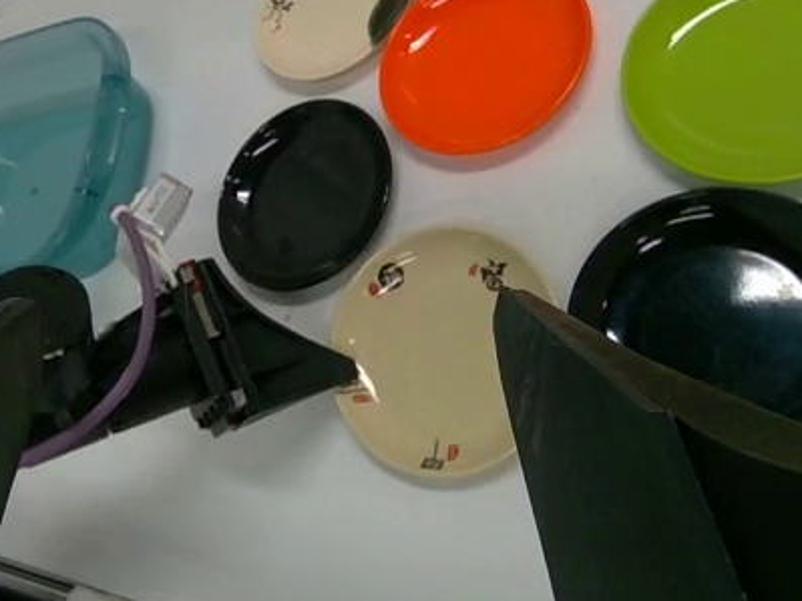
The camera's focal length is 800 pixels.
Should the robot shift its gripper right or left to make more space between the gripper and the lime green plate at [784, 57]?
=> Left
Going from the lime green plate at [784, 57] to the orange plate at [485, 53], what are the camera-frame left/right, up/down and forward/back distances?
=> Left: 14.0 cm, up: 2.3 cm, forward: 11.3 cm
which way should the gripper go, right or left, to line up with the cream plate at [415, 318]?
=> Right
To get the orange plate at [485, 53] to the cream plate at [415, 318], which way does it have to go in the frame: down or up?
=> Down
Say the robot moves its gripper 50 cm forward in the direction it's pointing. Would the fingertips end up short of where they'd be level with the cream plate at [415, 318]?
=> No
